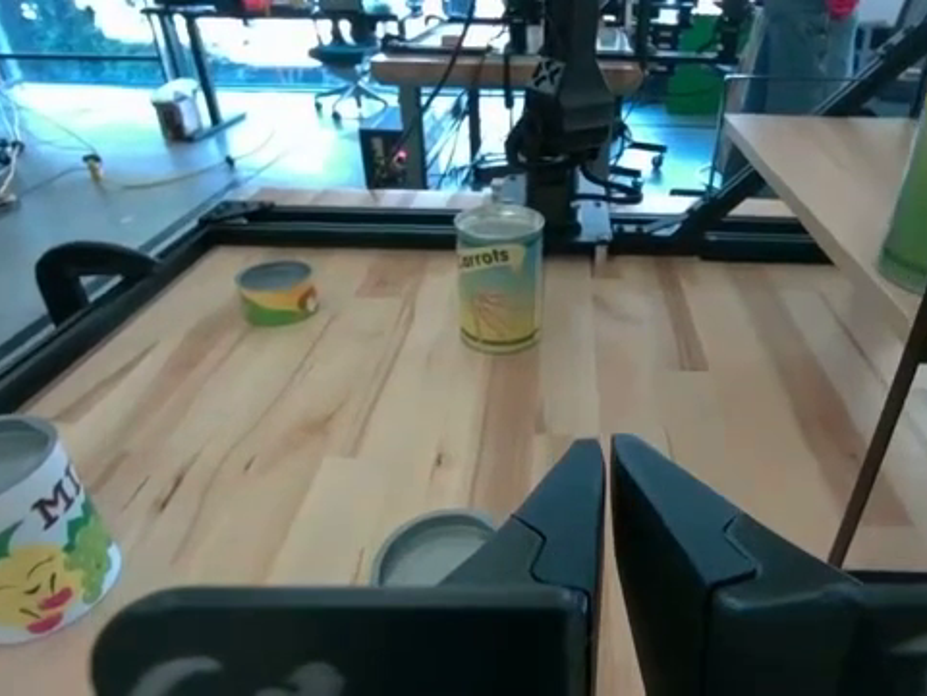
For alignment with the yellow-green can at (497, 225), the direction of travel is left.
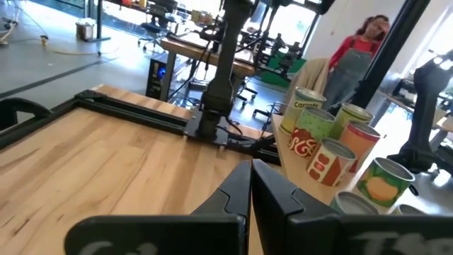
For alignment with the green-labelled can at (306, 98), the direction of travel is right.
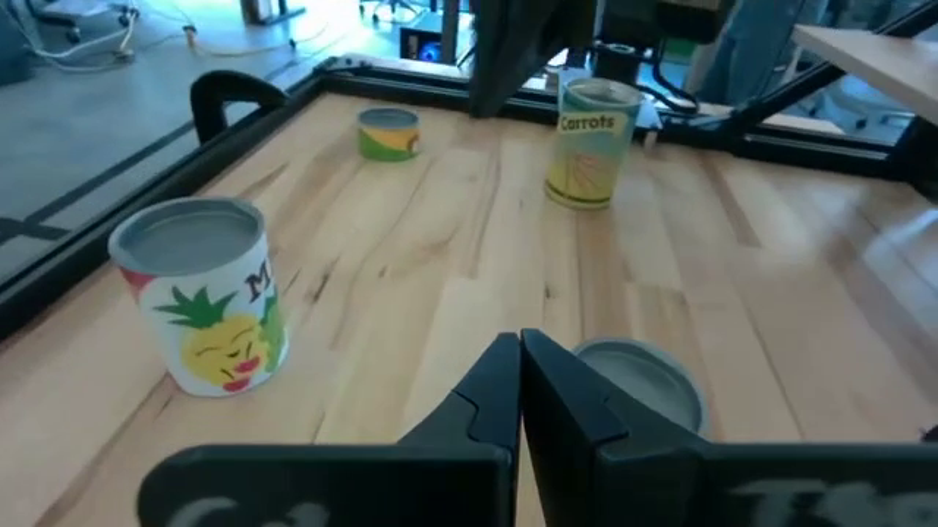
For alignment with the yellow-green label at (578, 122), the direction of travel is right.
